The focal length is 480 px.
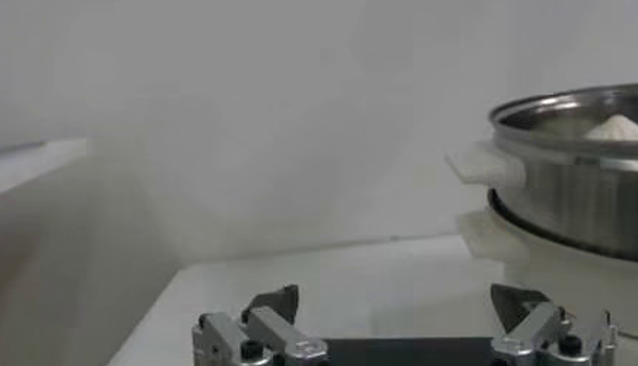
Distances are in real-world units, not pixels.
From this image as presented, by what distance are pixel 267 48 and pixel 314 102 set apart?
0.095 metres

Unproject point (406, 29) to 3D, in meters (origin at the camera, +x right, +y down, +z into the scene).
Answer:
(0.119, -0.207, 0.639)

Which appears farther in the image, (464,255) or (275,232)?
(275,232)

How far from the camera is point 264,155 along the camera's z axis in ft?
2.296

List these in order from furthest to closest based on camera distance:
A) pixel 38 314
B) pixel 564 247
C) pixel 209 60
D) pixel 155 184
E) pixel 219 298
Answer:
pixel 38 314
pixel 155 184
pixel 209 60
pixel 219 298
pixel 564 247

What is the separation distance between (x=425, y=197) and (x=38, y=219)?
1.871 ft

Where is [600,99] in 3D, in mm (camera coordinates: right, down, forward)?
(293, -86, 467)

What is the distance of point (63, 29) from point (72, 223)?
275mm

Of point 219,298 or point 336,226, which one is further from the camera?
point 336,226

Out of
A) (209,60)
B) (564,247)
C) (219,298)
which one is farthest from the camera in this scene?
(209,60)

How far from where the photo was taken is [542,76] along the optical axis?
0.644 metres

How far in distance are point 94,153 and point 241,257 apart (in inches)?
10.02

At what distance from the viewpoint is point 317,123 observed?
68.3 centimetres

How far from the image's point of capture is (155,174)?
71.7cm

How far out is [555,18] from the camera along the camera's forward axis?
62.1 cm

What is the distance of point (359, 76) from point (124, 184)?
373mm

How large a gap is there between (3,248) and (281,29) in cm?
52.8

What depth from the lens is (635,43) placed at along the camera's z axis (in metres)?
0.623

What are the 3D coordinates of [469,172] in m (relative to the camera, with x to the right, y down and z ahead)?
(0.108, -0.007, 0.335)

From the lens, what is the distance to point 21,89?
0.695 m

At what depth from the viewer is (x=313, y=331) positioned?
1.702ft

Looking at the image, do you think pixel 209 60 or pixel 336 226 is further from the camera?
pixel 336 226

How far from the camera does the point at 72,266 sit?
2.512ft
